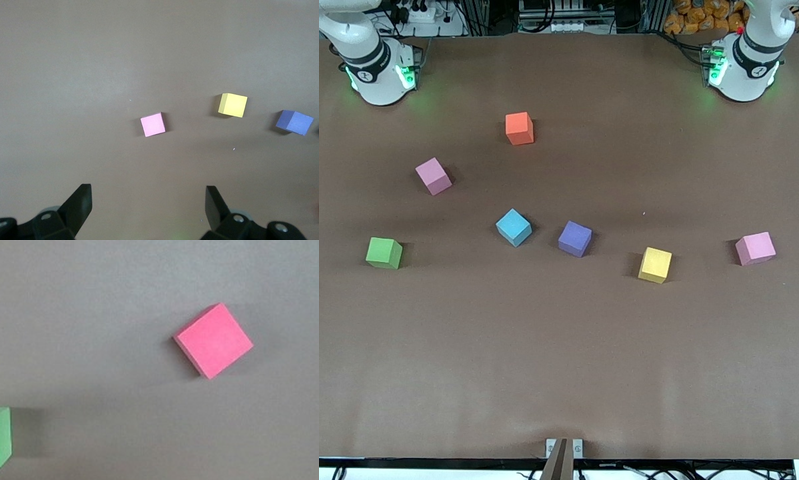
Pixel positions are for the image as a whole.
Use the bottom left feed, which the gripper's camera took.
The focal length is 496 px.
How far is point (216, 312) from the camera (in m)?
0.519
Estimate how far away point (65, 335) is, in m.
0.586
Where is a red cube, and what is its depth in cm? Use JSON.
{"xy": [214, 340], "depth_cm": 52.3}
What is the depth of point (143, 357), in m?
0.588
